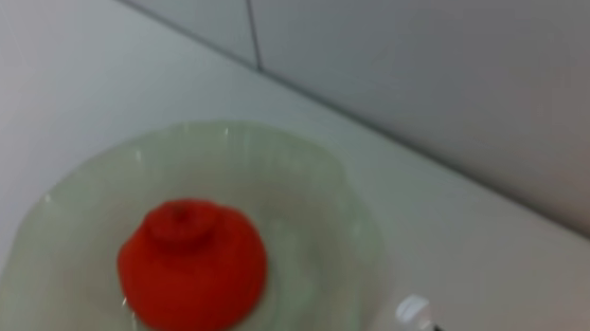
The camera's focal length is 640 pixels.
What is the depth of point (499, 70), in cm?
39.4
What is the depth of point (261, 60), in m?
0.563
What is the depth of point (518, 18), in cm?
36.2
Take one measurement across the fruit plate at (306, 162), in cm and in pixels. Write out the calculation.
Physical size ≈ 21.6 cm
Edge pixels: (13, 246), (381, 246)
Size in the image = 381 - 13 = 368 px
